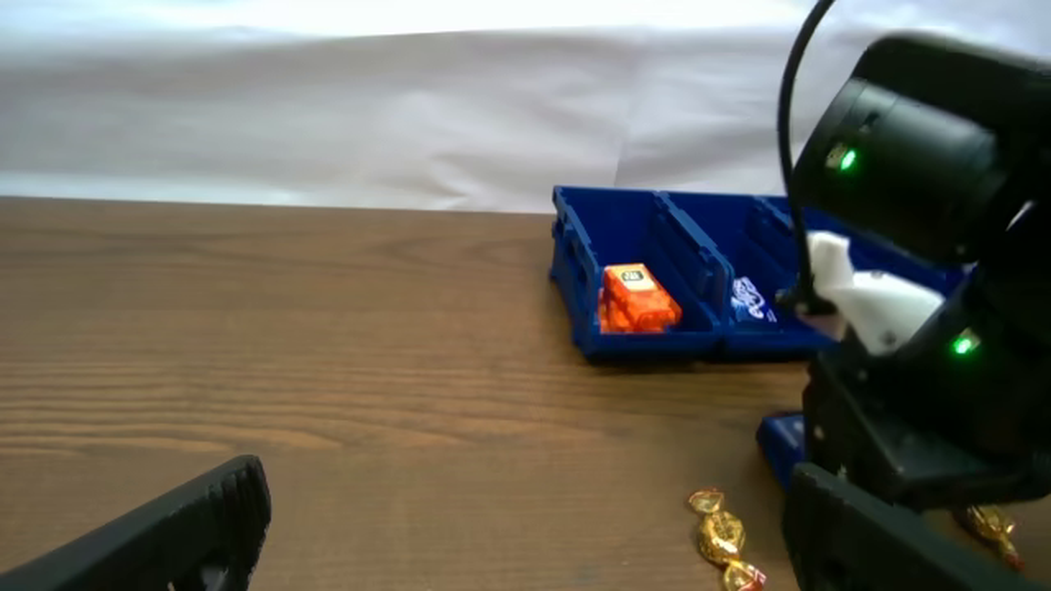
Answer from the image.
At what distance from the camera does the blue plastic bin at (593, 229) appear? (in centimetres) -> approx. 50 cm
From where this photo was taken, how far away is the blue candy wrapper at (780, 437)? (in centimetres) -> approx. 32 cm
